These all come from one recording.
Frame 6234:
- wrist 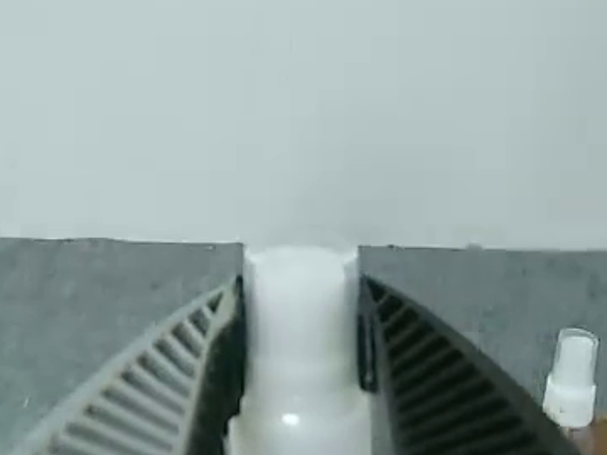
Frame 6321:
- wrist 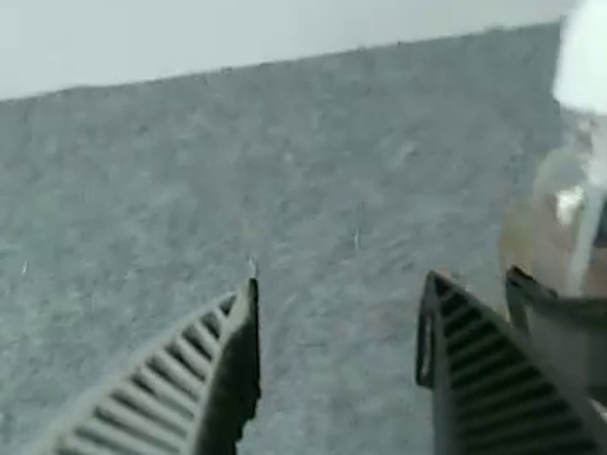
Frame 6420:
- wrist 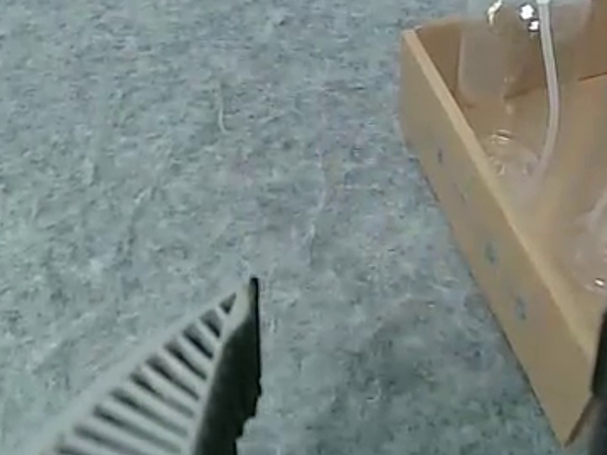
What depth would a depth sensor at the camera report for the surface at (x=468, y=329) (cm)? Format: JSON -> {"value_cm": 27.5}
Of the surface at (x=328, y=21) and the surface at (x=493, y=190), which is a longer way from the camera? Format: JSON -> {"value": "surface at (x=328, y=21)"}
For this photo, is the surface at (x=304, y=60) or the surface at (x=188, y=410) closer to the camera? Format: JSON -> {"value": "surface at (x=188, y=410)"}
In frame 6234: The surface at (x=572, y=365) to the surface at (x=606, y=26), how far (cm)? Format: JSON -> {"value_cm": 27.0}
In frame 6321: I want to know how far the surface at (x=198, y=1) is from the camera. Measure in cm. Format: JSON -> {"value_cm": 48.9}
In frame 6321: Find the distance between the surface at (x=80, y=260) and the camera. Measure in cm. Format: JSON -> {"value_cm": 40.0}
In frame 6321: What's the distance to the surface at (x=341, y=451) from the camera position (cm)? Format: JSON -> {"value_cm": 32.6}
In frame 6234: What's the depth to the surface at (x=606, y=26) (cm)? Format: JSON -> {"value_cm": 50.9}
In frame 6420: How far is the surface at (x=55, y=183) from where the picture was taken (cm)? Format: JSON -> {"value_cm": 33.7}
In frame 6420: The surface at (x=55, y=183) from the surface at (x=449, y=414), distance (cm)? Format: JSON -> {"value_cm": 19.4}
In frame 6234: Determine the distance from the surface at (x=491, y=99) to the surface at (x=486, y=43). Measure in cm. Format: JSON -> {"value_cm": 4.4}
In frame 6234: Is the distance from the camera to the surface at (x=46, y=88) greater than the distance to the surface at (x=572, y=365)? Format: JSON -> {"value": true}
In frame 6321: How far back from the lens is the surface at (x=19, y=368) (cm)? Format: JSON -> {"value_cm": 36.5}
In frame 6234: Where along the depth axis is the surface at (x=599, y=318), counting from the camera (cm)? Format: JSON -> {"value_cm": 54.0}
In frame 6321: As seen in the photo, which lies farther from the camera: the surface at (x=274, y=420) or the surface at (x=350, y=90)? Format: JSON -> {"value": "surface at (x=350, y=90)"}
